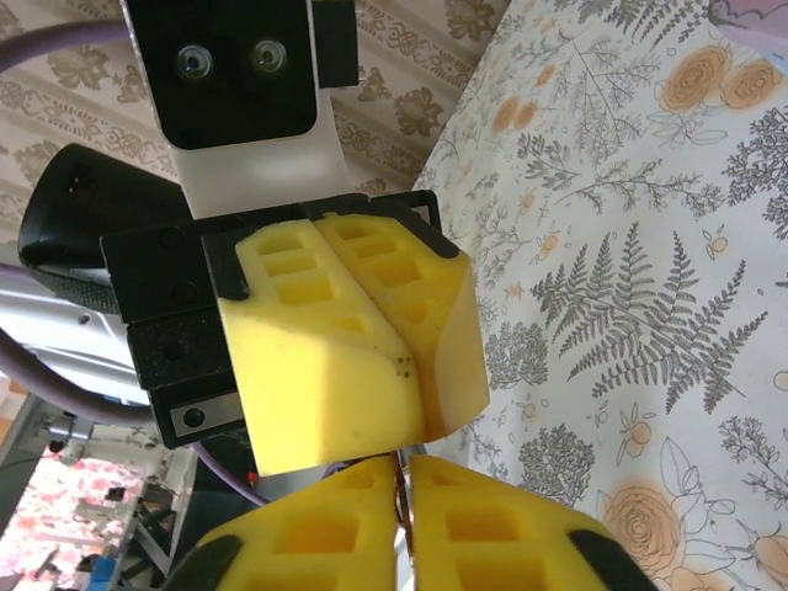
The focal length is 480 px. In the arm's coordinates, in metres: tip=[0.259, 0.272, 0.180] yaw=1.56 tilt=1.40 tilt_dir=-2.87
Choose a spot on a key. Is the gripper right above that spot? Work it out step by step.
Key: pixel (402, 488)
Where the gripper would land: (403, 478)
Gap right in the picture: about 0.011 m
Gap up in the picture: about -0.008 m
Picture right, in the arm's axes = (cos(yaw), sin(yaw)) = (cos(1.56), sin(1.56)) = (0.011, 1.000)
Picture up, in the arm's axes = (-sin(yaw), cos(yaw)) = (-1.000, 0.011)
Move = gap right * picture right + gap up * picture up = 0.011 * (0.011, 1.000) + (-0.008) * (-1.000, 0.011) = (0.008, 0.011) m
New position = tip + move = (0.259, 0.272) + (0.008, 0.011) = (0.267, 0.283) m
Distance to move = sqrt(0.008^2 + 0.011^2) = 0.014 m
Lined up (within 0.02 m)? 0.014 < 0.02, so yes
